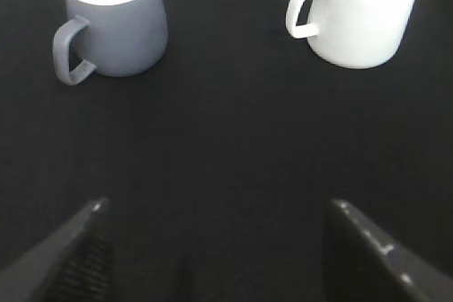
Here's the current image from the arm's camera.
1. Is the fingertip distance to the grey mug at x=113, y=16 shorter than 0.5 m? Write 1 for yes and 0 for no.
1
